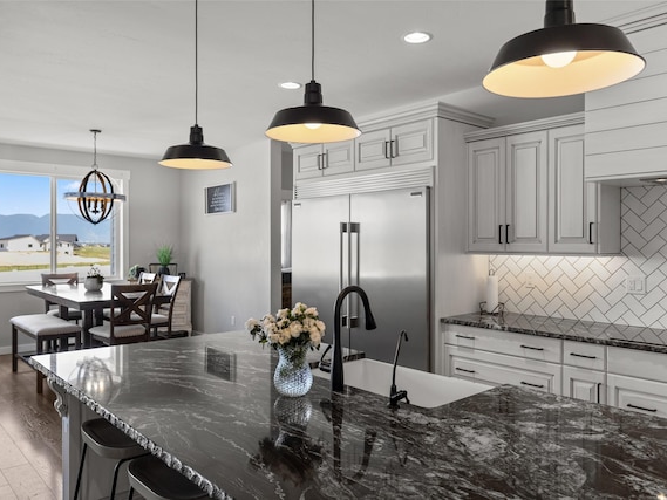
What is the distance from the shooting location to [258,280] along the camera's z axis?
6.14 m

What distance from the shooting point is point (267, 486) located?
1.15 m

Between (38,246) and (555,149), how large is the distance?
6.16 m

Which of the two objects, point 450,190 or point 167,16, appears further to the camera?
point 450,190

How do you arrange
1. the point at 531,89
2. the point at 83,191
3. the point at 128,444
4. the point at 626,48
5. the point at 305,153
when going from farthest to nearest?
the point at 83,191, the point at 305,153, the point at 128,444, the point at 531,89, the point at 626,48

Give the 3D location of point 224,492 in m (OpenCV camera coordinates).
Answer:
(-0.23, 0.52, 1.13)

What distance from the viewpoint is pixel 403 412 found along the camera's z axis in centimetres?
163

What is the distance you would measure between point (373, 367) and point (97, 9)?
2243 mm

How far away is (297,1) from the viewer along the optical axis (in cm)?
257

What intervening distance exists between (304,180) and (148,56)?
1844 mm

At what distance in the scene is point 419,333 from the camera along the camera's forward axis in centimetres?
370

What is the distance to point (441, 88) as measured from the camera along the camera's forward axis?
3877 mm

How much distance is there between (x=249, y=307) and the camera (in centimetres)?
630

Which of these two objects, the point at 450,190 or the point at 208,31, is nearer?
the point at 208,31

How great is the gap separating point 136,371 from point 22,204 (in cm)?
550

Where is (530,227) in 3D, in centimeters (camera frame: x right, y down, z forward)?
(129, -15, 346)

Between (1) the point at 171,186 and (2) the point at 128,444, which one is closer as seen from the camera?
(2) the point at 128,444

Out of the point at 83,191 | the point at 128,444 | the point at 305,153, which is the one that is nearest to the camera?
the point at 128,444

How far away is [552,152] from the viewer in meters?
3.33

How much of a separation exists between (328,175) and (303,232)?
1.79ft

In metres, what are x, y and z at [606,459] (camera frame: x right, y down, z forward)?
(0.66, 0.51, 1.27)

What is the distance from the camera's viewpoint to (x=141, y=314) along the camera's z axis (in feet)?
16.5

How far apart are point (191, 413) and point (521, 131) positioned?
281 cm
